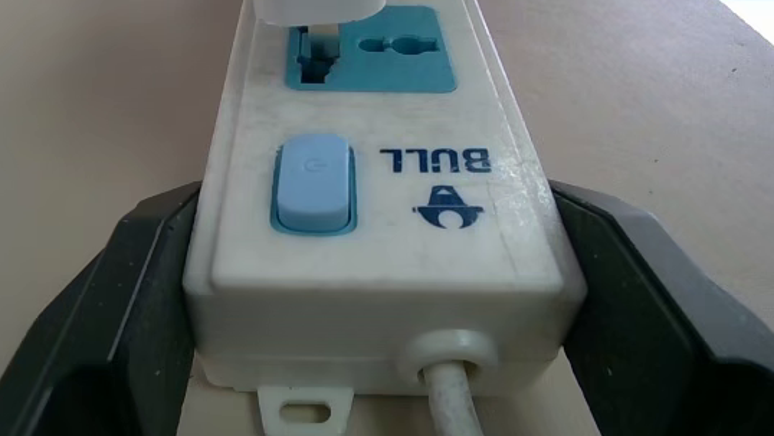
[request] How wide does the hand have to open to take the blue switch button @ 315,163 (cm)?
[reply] 1.2 cm
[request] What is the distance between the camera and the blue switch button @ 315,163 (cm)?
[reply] 9.1 cm
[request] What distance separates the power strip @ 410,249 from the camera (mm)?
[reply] 79 mm
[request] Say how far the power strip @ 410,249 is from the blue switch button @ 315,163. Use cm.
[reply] 2.1 cm
